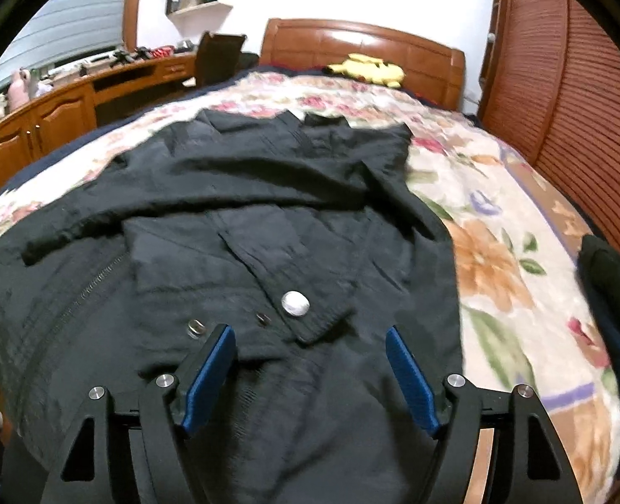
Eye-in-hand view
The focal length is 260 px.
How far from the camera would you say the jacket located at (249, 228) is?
About 17.3 centimeters.
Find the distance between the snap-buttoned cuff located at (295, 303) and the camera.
About 12.5 centimeters from the camera.
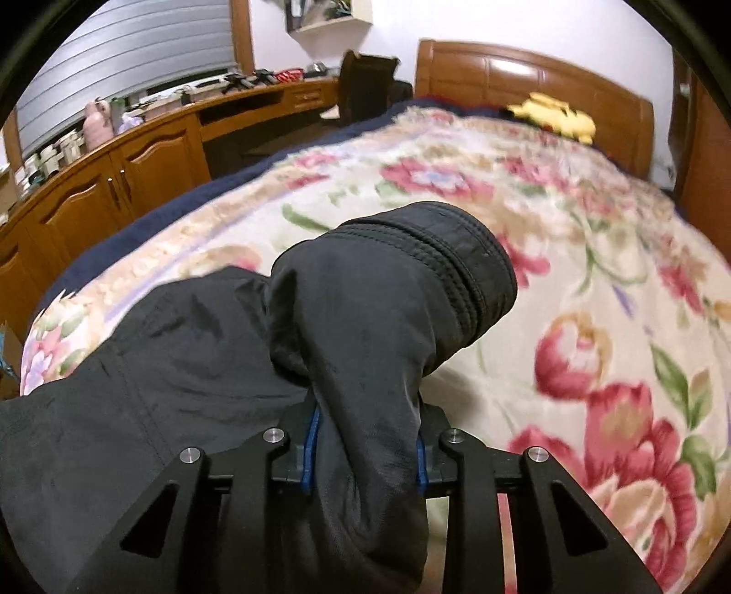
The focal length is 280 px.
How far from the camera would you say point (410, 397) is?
About 8.4 centimeters.
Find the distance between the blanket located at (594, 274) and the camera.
About 23.9 centimeters from the camera.
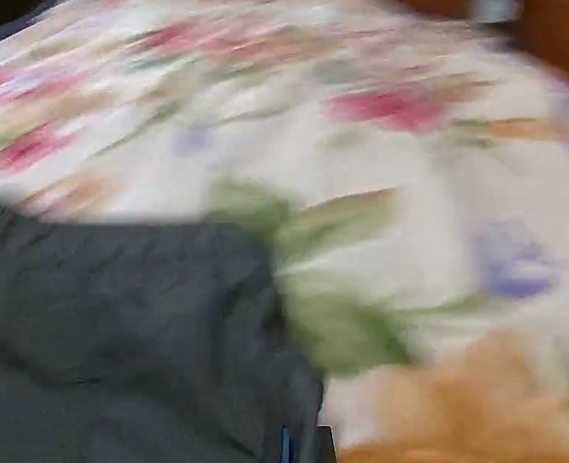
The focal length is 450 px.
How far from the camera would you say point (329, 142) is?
About 46.8 centimeters.
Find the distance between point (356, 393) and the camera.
About 21.7 centimeters from the camera.
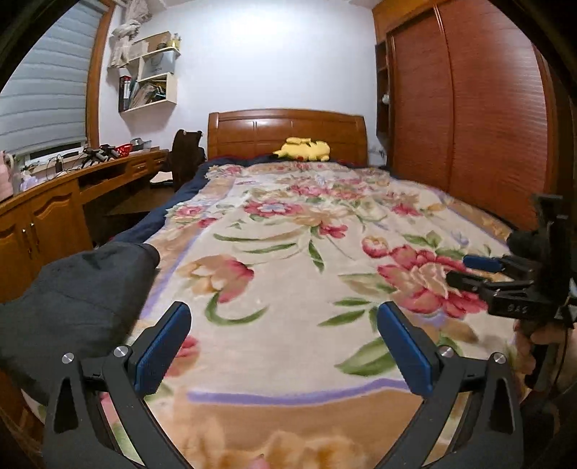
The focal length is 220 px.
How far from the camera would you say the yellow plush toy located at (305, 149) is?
About 157.0 centimeters.
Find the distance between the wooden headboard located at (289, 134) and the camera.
About 168.3 centimeters from the camera.
